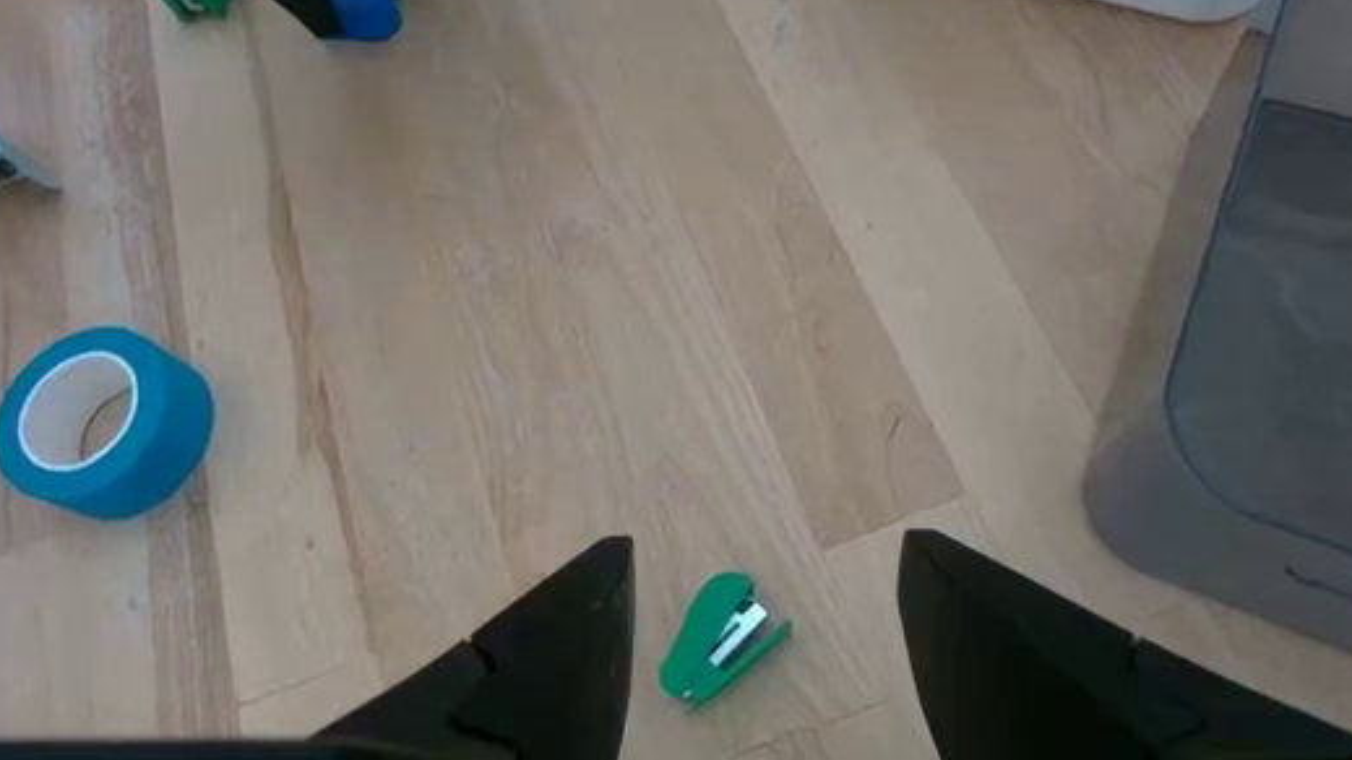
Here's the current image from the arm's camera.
**For a grab at the centre of this view, which way should the robot correct to get the blue tape, left or right?**
left

**Stitching this image onto the left end of a panorama, would the blue tape sit nearer the stitch line than the far edge?**
no

